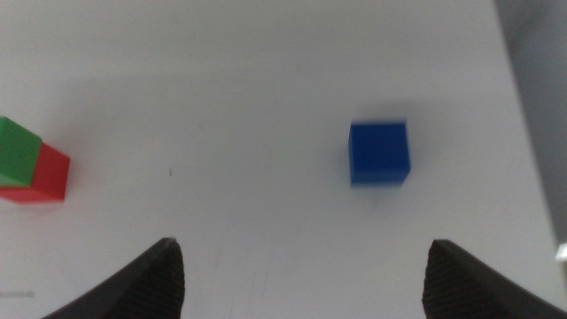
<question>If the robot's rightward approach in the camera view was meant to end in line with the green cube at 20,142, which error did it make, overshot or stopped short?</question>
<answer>overshot</answer>
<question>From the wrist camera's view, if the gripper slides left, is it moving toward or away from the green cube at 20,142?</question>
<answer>toward</answer>
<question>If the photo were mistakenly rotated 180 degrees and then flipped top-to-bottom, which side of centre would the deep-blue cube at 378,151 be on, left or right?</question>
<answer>left</answer>
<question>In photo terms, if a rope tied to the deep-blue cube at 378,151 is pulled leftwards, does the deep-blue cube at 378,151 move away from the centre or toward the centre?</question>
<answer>toward the centre</answer>
